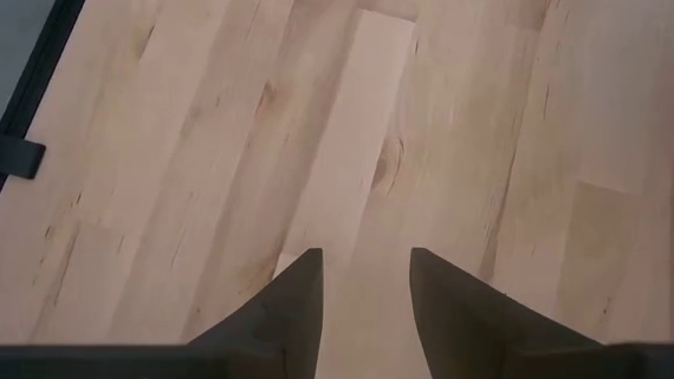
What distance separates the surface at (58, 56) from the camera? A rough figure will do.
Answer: 28cm
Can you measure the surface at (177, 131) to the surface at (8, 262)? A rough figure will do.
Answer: 14cm
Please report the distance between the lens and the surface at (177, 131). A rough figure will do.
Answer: 27cm
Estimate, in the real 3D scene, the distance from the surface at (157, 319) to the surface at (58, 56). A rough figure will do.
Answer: 20cm
